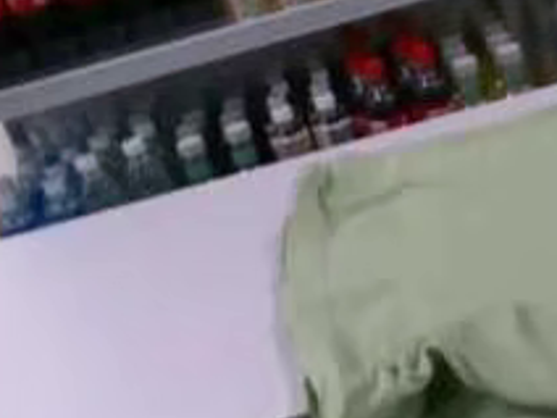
If I drew a straight line from the surface at column 258, row 253 to the surface at column 337, row 17, how long would it be? Reply in plain English. Around 89.3 cm, point to point.
If you measured from the camera, how much farther would the surface at column 337, row 17 be than the surface at column 348, row 356? Reply in plain English. That's about 94.0 cm.
How far is the surface at column 66, row 327 from where the picture was taken? Reply in plain English. Roughly 41.2 cm from the viewpoint.
Which is further into the scene, the surface at column 135, row 156 or the surface at column 14, row 135? Reply in plain English. That would be the surface at column 14, row 135.
how about the surface at column 158, row 366, is it farther than 90 cm from the camera no
Please determine how far apart the surface at column 348, row 356 and the surface at column 158, row 366 are. Reply in plain English. Close to 8.4 cm.
